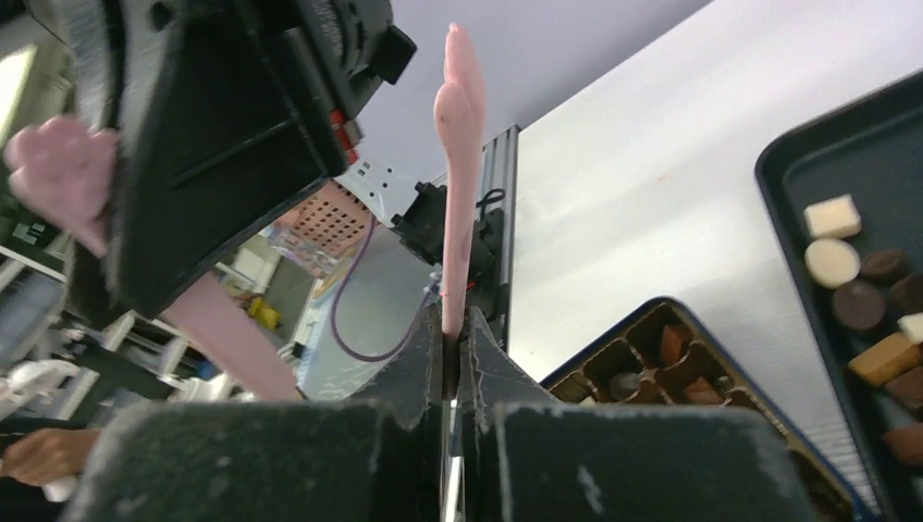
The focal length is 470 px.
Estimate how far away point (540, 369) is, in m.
0.474
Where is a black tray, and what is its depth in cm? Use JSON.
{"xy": [853, 152], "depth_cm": 36.9}
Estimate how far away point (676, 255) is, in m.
0.436
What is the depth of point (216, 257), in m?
0.136
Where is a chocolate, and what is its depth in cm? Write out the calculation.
Pixel: (860, 307)
Edges: (842, 323), (876, 288)
Apparent span = √((876 - 842)² + (323 - 288)²) = 49 px
Actual span ≈ 3.0 cm
Distance from the camera = focal length × actual span / apparent span = 470 × 3.0 / 49 = 28.8 cm
